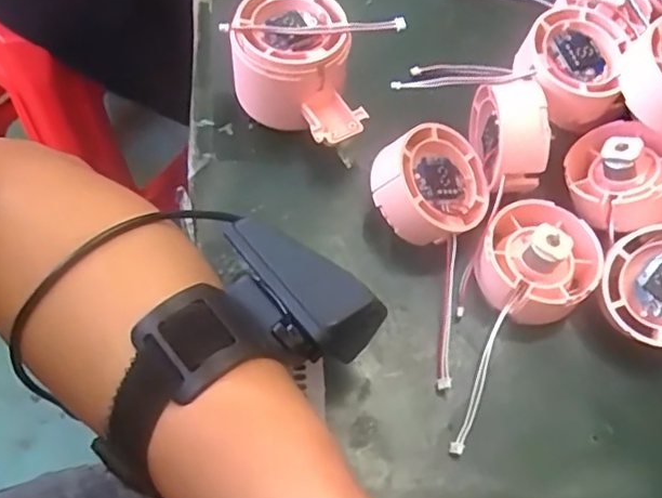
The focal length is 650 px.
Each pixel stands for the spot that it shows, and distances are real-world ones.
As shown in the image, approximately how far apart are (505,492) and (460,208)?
0.13 metres

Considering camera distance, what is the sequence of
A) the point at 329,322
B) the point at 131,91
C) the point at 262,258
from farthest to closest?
the point at 131,91 → the point at 262,258 → the point at 329,322

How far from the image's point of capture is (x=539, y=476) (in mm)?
269

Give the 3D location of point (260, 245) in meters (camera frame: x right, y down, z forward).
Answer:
(-0.029, -0.001, 0.265)

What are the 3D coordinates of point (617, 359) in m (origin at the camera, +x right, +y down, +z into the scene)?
(0.135, 0.052, 0.302)

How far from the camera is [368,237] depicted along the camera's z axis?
326mm

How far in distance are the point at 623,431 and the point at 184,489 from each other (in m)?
0.19

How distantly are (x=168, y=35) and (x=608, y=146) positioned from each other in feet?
2.01

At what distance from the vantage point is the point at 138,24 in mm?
747

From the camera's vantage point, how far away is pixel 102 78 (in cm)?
75.5

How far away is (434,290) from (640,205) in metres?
0.10

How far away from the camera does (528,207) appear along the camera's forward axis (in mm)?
308

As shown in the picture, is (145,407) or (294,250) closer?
(145,407)

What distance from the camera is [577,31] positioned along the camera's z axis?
322mm

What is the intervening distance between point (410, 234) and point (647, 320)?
113 millimetres

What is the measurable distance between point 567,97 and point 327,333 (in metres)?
0.17

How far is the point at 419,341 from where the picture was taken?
0.985ft

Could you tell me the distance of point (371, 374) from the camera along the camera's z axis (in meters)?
0.29

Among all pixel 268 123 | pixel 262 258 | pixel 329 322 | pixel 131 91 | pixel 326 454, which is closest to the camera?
pixel 326 454

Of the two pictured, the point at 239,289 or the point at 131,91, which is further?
the point at 131,91

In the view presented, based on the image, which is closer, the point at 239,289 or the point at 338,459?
the point at 338,459

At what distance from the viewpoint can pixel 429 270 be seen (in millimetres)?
318

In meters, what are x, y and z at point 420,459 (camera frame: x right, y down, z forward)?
(0.038, 0.089, 0.275)
